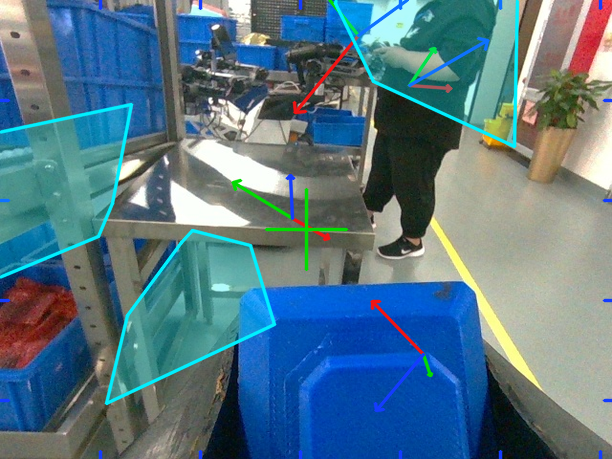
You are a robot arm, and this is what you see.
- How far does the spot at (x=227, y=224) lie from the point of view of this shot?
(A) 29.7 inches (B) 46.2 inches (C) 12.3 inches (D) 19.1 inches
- (A)
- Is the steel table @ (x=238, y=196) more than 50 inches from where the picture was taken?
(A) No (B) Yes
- (A)
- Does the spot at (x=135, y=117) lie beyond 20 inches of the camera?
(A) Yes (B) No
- (A)
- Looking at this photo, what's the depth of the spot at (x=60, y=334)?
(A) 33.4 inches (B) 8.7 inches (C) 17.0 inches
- (A)
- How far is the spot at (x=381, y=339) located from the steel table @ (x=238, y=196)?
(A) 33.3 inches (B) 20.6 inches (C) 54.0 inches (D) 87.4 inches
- (A)
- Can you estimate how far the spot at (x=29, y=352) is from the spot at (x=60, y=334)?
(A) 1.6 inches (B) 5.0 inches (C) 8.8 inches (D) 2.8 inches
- (B)
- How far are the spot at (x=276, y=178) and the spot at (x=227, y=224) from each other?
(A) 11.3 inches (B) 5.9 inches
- (A)
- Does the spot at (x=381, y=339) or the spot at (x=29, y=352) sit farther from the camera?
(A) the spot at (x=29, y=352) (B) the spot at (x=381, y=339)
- (A)
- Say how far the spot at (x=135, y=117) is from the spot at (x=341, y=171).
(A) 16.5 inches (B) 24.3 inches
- (B)
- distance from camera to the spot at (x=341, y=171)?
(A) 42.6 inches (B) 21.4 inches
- (A)
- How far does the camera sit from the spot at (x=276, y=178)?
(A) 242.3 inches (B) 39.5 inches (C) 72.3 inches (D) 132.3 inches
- (B)
